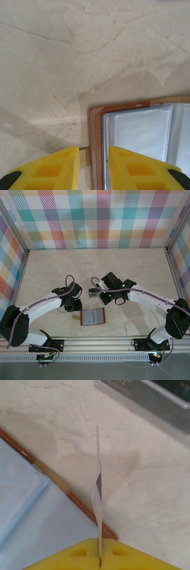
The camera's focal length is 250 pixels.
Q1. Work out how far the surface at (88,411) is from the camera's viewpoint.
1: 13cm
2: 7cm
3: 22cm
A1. 3

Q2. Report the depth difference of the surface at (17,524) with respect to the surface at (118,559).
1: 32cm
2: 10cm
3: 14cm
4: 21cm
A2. 3

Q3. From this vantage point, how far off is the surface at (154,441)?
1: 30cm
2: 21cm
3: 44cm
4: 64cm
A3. 2

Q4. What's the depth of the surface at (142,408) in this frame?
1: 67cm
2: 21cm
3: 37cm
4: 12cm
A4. 2

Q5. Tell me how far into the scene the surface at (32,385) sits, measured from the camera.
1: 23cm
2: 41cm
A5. 1

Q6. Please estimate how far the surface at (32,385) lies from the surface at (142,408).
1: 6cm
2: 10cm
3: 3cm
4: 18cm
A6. 2

